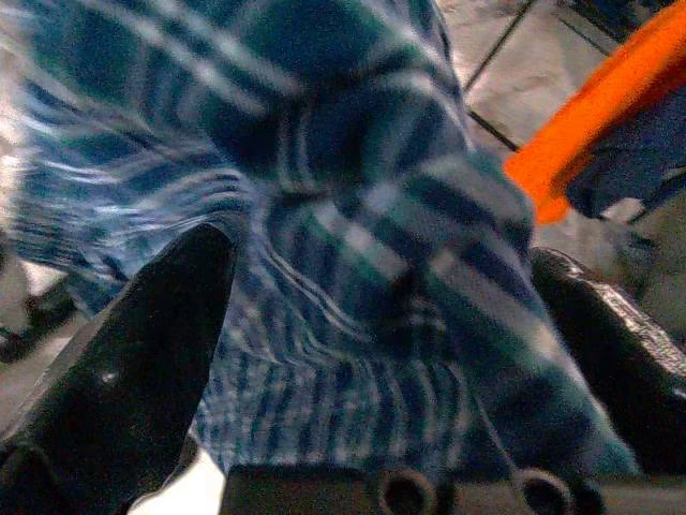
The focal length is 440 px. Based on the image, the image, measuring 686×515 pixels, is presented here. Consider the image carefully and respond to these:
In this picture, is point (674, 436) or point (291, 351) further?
point (291, 351)

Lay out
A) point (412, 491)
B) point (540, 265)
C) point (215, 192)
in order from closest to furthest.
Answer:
point (412, 491)
point (540, 265)
point (215, 192)

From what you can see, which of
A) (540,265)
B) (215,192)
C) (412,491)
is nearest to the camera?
(412,491)

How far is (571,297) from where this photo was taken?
74mm

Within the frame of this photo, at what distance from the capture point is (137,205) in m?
0.131

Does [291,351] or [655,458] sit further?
[291,351]

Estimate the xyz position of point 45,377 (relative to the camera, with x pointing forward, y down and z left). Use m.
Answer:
(0.060, 0.018, 0.042)

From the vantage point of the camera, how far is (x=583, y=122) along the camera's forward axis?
1.674 ft

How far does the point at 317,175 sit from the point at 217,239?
0.087 ft

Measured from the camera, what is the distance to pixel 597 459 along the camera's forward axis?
61mm

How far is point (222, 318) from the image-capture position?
8.9 cm

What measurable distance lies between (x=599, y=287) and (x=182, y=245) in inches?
2.98

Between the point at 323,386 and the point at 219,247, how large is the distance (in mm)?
47

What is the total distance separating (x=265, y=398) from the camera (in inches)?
4.96

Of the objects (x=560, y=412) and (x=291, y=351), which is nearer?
(x=560, y=412)

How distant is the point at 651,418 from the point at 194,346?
7.2cm

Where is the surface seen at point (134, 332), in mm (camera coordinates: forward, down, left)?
(64, 12, 31)

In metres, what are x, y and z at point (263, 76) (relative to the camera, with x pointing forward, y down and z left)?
(0.068, -0.027, 0.013)

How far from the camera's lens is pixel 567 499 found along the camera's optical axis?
0.177 ft

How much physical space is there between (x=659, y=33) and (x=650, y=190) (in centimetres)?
15.7

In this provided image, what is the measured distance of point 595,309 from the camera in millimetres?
71

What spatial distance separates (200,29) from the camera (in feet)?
0.223

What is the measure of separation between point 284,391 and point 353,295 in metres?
0.053
